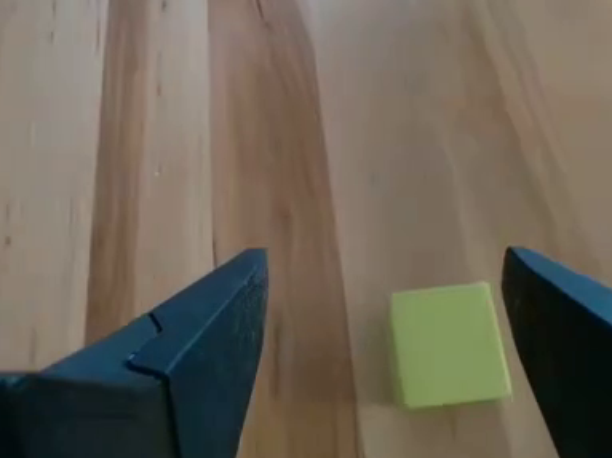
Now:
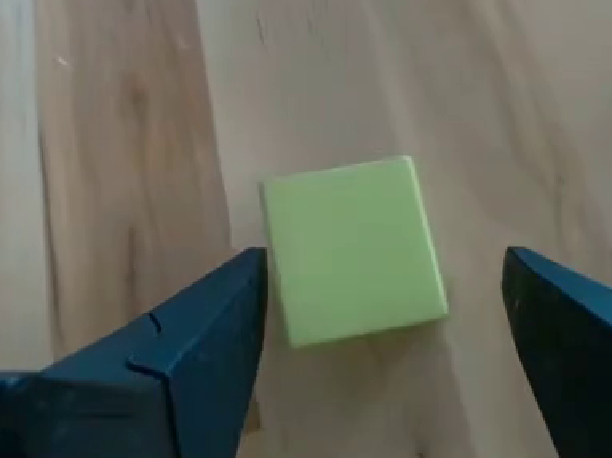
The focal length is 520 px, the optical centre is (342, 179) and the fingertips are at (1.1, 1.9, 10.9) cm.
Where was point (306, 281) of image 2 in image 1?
[418, 368]
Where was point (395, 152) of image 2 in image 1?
[472, 279]
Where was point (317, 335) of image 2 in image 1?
[423, 402]
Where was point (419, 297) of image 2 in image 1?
[491, 382]
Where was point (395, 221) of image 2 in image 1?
[478, 331]
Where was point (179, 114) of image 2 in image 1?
[314, 232]
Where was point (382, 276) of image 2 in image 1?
[469, 368]
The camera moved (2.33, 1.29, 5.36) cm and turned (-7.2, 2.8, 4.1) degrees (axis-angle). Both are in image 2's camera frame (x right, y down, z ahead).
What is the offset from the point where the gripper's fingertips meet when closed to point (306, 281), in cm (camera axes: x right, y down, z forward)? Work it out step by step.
In image 1: (418, 368)
Lens distortion: small
With the camera's turn undone = (418, 368) rotated by (7.2, -2.8, -4.1) degrees = (400, 291)
Disparity in x = 400 - 306 = 94 px
Pixels from centre = 400 - 342 = 58 px
Depth = (focal length * move right - pixels from centre * move ahead) / disparity = (520 * 2.33 - 58 * 5.36) / 94 = (1211.6 - 310.88) / 94 = 900.72 / 94 = 9.6 cm
Right of the camera = (x - centre x) * depth / focal length = (306 - 342) * 9.6 / 520 = -0.7 cm
Down from the camera = (y - centre y) * depth / focal length = (281 - 179) * 9.6 / 520 = 1.9 cm
Offset = (right, down, depth) - fingertips = (-0.7, 1.9, 9.6) - (1.1, 1.9, 10.9) = (-1.8, 0.0, -1.3) cm
Between the fingers? yes
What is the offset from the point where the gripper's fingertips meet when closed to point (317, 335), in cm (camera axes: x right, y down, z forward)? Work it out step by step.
In image 1: (423, 402)
Lens distortion: small
With the camera's turn undone = (423, 402) rotated by (7.2, -2.8, -4.1) degrees = (407, 322)
Disparity in x = 407 - 317 = 90 px
Pixels from centre = 407 - 342 = 65 px
Depth = (focal length * move right - pixels from centre * move ahead) / disparity = (520 * 2.33 - 65 * 5.36) / 90 = (1211.6 - 348.4) / 90 = 863.2 / 90 = 9.6 cm
Right of the camera = (x - centre x) * depth / focal length = (317 - 342) * 9.6 / 520 = -0.5 cm
Down from the camera = (y - centre y) * depth / focal length = (335 - 179) * 9.6 / 520 = 2.9 cm
Offset = (right, down, depth) - fingertips = (-0.5, 2.9, 9.6) - (1.1, 1.9, 10.9) = (-1.6, 1.0, -1.3) cm
Between the fingers? yes
